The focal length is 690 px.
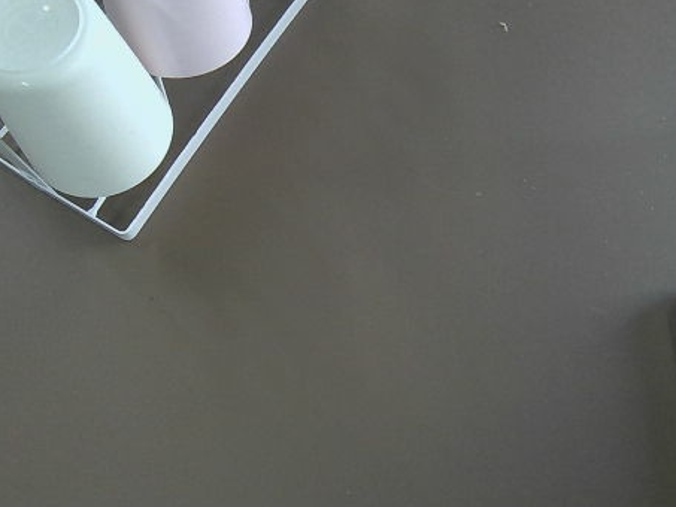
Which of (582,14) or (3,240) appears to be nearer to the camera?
(3,240)

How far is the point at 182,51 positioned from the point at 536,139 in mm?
236

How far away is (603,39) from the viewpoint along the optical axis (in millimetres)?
480

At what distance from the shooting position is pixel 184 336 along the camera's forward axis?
16.28 inches

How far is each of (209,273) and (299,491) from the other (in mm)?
139

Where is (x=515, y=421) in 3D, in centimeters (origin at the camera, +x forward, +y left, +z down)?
(40.7, -10.4, 9.9)

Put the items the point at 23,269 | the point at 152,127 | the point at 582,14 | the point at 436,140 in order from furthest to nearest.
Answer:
the point at 582,14
the point at 436,140
the point at 23,269
the point at 152,127

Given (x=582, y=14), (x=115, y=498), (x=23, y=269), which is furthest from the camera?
(x=582, y=14)

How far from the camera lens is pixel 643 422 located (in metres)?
0.41

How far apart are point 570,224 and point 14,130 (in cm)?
32.3

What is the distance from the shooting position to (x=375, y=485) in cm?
39.5

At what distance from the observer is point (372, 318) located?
16.57 inches

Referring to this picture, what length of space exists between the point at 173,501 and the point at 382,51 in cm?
31.3

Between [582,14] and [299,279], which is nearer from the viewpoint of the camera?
[299,279]

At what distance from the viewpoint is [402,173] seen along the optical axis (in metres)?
0.45

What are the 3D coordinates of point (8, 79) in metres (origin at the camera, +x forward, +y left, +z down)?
(0.278, 0.132, -0.070)

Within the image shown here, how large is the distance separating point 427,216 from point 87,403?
0.23m

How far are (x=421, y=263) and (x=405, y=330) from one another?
44 mm

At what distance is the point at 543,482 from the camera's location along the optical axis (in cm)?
39.9

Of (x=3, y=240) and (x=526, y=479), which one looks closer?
(x=526, y=479)

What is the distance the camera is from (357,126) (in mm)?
455

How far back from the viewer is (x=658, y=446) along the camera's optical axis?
0.41 metres

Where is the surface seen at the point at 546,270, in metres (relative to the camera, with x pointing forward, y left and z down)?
(0.433, -0.130, 0.011)
